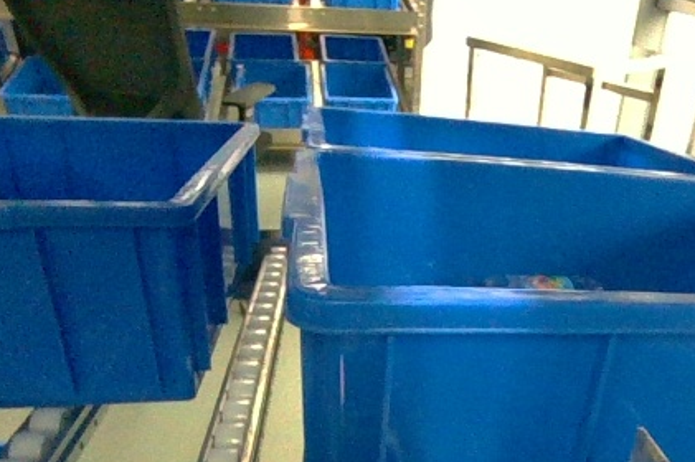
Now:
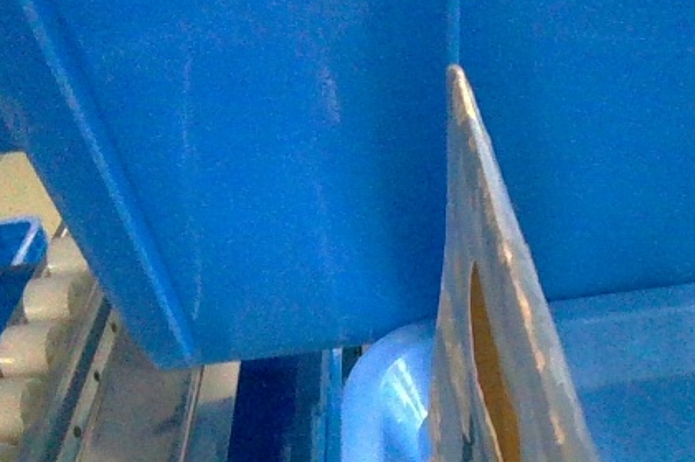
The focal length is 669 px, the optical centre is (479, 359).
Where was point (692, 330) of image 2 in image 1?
out of view
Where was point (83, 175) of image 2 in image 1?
[384, 457]
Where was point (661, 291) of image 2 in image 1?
out of view
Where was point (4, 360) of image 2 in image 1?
out of view
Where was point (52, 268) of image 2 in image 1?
out of view
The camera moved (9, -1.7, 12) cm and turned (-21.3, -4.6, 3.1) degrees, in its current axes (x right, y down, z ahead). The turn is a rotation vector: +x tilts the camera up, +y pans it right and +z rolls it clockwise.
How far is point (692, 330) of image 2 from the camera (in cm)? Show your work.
Same point in image 1: out of view, so can't triangulate
Depth ≈ 26.2 cm
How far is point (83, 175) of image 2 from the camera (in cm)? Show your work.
Same point in image 1: (384, 457)
Lens distortion: small
With the camera's turn undone = (384, 457) rotated by (21.3, 4.6, -3.1) degrees = (437, 209)
Shift in x = 437 - 83 = 354 px
Pixels from centre = 437 - 479 = -42 px
Depth = (focal length * move right - pixels from centre * move ahead) / shift = (669 * 9 - (-42) * 12) / 354 = (6021 - (-504)) / 354 = 6525 / 354 = 18.4 cm
